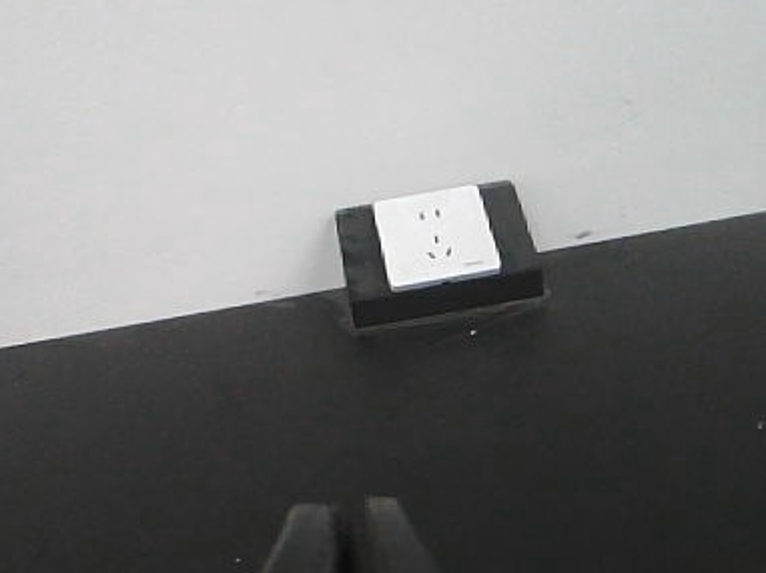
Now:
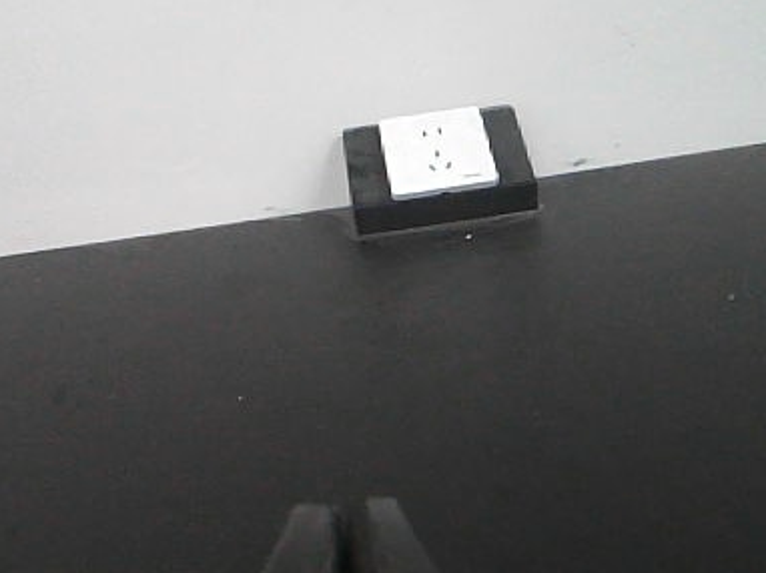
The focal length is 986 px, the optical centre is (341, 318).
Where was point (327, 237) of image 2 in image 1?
[323, 328]
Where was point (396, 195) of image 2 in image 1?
[394, 286]
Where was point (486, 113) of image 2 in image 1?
[485, 191]
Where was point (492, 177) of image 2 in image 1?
[494, 264]
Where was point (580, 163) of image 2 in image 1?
[584, 235]
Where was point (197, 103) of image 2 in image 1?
[180, 188]
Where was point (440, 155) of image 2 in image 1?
[439, 240]
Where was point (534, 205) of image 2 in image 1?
[540, 292]
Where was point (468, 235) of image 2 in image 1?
[471, 330]
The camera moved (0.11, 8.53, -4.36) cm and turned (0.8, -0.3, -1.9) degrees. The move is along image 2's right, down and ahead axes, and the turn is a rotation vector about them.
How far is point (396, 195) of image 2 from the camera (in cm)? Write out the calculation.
Match in image 1: (394, 286)
Lens distortion: small
With the camera's turn undone = (394, 286) rotated by (-0.8, 0.3, 1.9) degrees = (400, 302)
Parallax in y = 302 - 195 = 107 px
Pixels from centre = 302 - 318 = -16 px
Depth = (focal length * move down - pixels from centre * move ahead) / parallax = (986 * 8.53 - (-16) * (-4.36)) / 107 = (8410.58 - 69.76) / 107 = 8340.82 / 107 = 78.0 cm
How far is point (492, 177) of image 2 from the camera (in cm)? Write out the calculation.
Match in image 1: (494, 264)
Lens distortion: small
With the camera's turn undone = (494, 264) rotated by (-0.8, 0.3, 1.9) degrees = (501, 283)
Parallax in y = 283 - 177 = 106 px
Pixels from centre = 283 - 318 = -35 px
Depth = (focal length * move down - pixels from centre * move ahead) / parallax = (986 * 8.53 - (-35) * (-4.36)) / 106 = (8410.58 - 152.6) / 106 = 8257.98 / 106 = 77.9 cm
